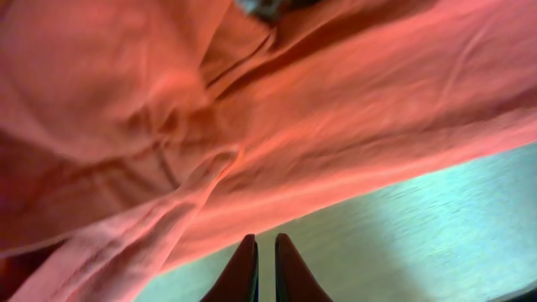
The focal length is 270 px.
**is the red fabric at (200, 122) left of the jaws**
Yes

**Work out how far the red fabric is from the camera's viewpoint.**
4.1 inches

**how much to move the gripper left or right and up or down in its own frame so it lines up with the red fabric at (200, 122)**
1.0 inches to the left / 1.4 inches up

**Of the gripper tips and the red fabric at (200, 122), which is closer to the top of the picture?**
The red fabric at (200, 122)

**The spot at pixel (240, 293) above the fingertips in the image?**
No

